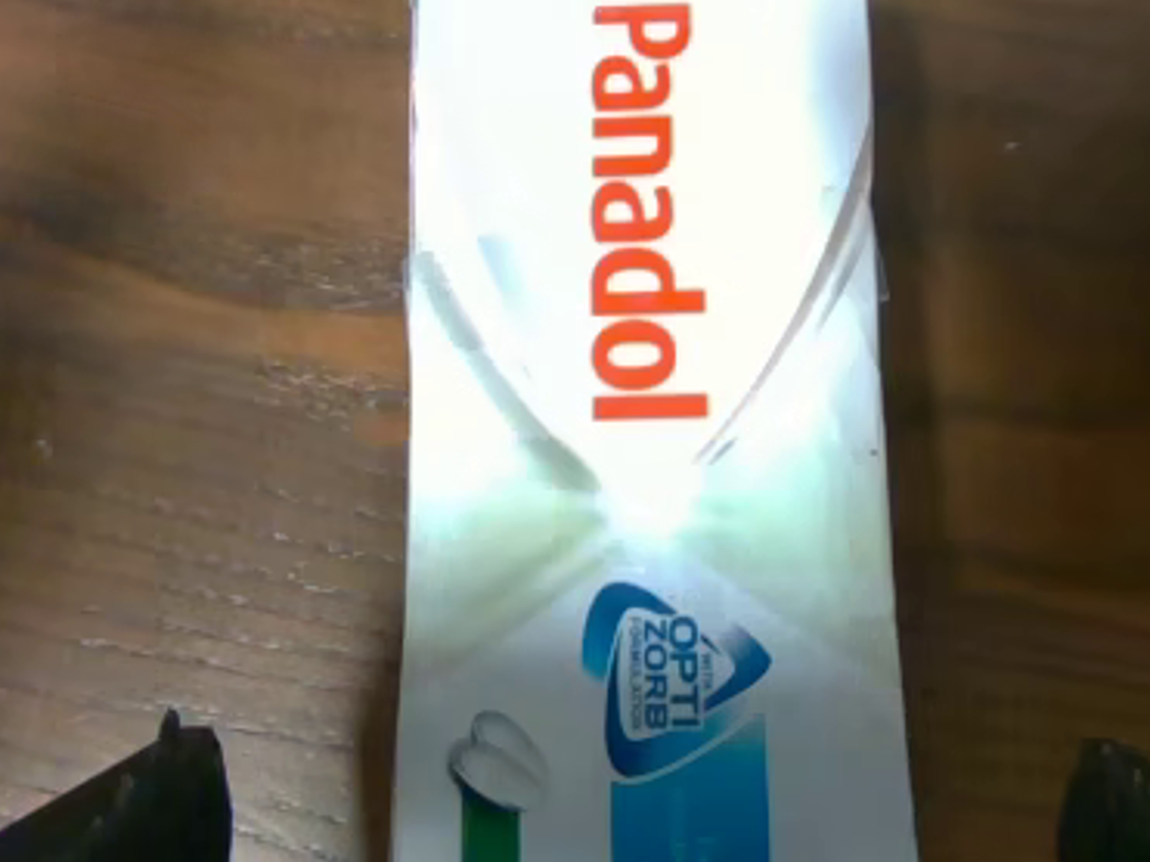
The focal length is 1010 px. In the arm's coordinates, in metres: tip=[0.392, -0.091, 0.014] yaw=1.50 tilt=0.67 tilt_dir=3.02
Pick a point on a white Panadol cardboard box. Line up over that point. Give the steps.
White Panadol cardboard box: at (661, 860)
Spot straight below the gripper: (639, 817)
Error right in the image ≈ 0.002 m
Error up in the image ≈ -0.003 m
Image right, in the arm's axes = (cos(yaw), sin(yaw)) = (cos(1.50), sin(1.50)) = (0.071, 0.997)
Image up, in the arm's axes = (-sin(yaw), cos(yaw)) = (-0.997, 0.071)
Move = error right × image right + error up × image up = 0.002 × (0.071, 0.997) + (-0.003) × (-0.997, 0.071) = (0.003, 0.002) m
Target = tip + move = (0.392, -0.091) + (0.003, 0.002) = (0.395, -0.089) m
Length of the move = √(0.003² + 0.002²) = 0.004 m
Lined up to begin with (within 0.02 m)? 0.004 < 0.02, so yes
